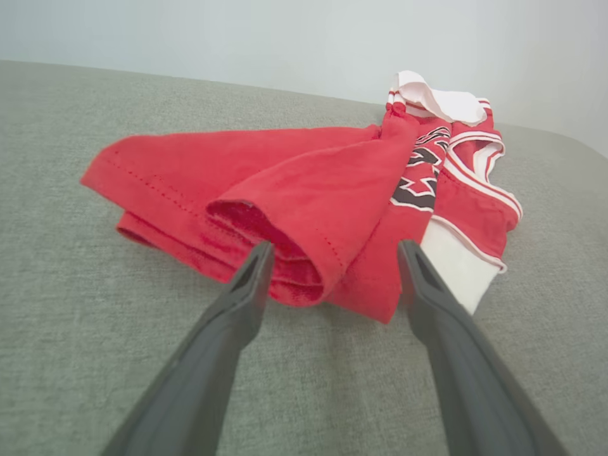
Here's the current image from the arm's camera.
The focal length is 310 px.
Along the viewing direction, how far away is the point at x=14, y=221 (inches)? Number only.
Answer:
6.1
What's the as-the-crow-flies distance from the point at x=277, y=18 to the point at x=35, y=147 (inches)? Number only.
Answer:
16.8
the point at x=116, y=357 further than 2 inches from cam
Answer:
Yep
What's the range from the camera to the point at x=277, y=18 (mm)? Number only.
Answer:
492
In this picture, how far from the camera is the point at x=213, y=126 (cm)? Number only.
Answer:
25.8
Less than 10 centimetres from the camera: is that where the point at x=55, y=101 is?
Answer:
Nope
